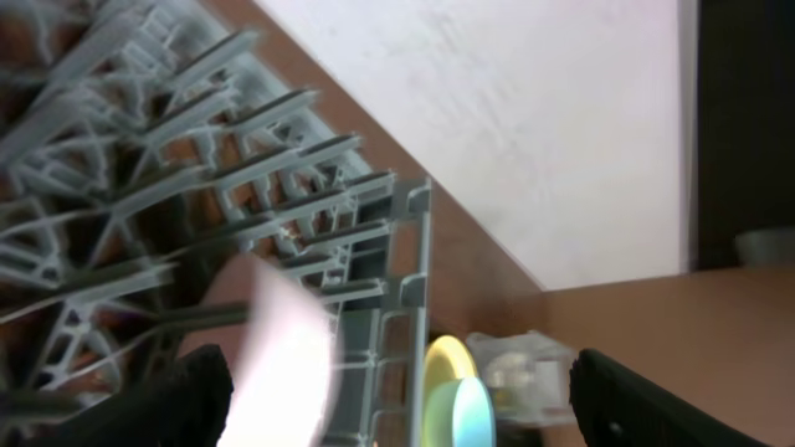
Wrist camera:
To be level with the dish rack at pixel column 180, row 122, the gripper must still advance 17 cm.
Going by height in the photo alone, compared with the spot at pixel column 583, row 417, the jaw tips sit higher.
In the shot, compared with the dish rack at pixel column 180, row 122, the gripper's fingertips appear lower.
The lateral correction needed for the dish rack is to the left.
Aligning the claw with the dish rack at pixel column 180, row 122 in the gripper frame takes 13 cm to the left and 2 cm up.
